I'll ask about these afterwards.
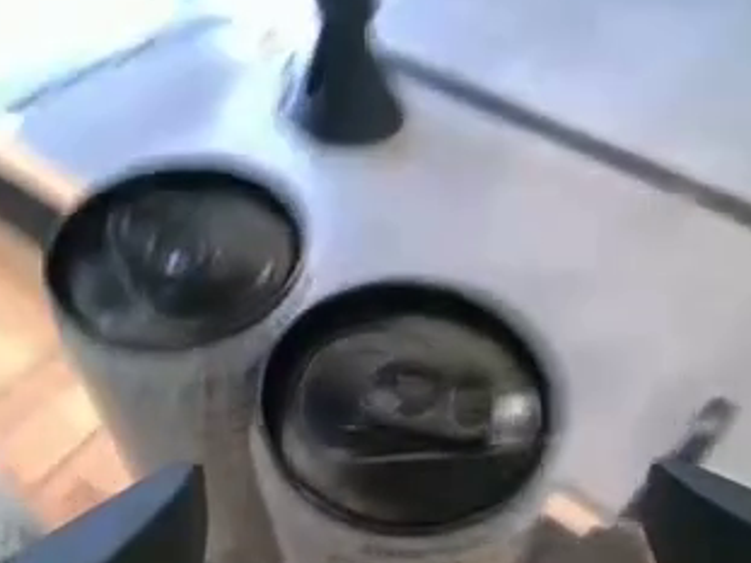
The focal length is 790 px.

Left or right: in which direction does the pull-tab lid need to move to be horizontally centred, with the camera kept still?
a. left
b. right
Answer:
b. right
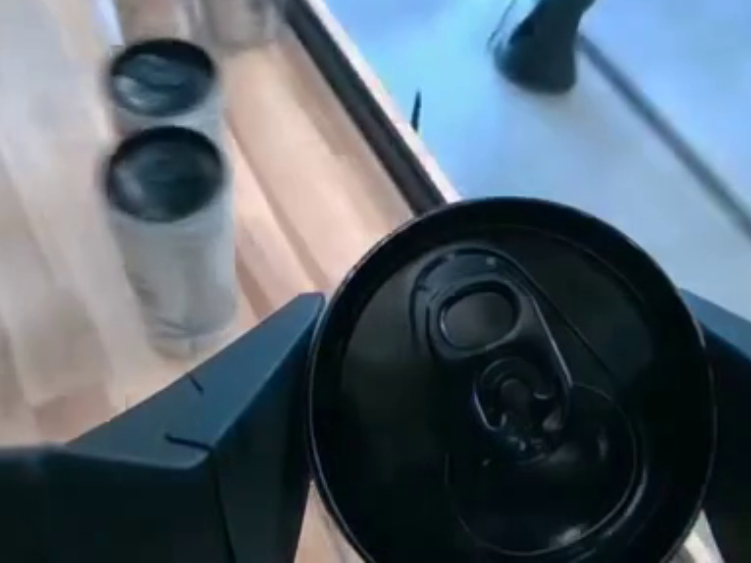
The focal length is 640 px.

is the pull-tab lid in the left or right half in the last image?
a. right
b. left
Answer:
a. right
